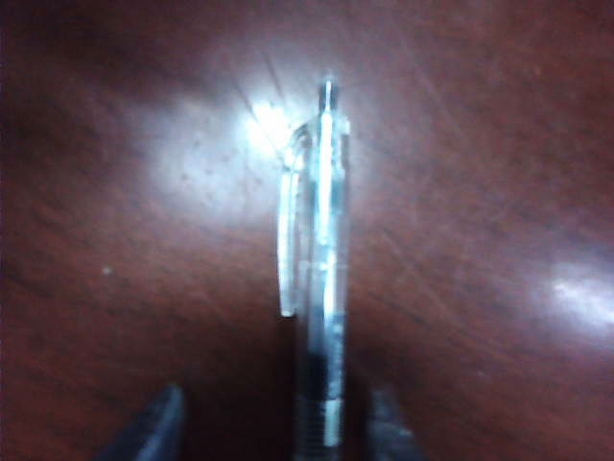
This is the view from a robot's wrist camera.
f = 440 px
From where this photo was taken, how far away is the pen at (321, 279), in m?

about 0.103 m

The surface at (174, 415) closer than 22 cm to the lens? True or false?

true

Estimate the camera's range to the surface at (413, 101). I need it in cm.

about 10.9 cm

